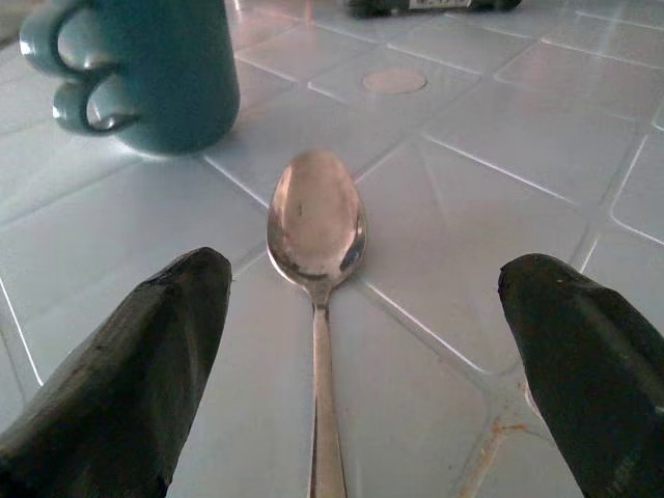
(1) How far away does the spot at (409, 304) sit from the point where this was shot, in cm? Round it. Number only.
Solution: 15
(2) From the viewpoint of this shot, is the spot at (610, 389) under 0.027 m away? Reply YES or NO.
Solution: NO.
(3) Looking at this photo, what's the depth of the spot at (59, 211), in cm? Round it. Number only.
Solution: 20
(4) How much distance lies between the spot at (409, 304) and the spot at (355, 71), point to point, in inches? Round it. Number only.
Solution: 9
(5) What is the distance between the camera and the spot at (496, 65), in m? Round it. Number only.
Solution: 0.32
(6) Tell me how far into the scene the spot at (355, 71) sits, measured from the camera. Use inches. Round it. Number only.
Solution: 13
